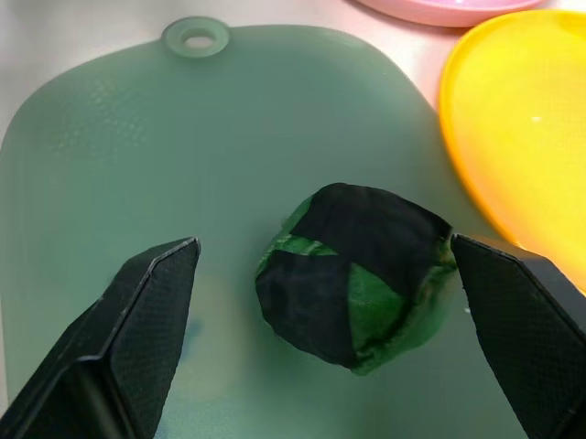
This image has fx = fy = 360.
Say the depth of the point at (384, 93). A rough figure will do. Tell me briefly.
Roughly 8 inches from the viewpoint.
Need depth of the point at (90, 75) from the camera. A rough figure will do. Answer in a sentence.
That's 7 inches.
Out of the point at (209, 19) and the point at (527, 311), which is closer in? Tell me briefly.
Closer: the point at (527, 311)
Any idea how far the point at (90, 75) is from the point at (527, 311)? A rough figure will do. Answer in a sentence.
I get 8 inches.
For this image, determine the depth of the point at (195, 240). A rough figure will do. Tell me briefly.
4 inches.
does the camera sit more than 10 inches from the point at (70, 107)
no
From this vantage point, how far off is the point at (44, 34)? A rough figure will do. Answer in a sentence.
It's about 8 inches away.
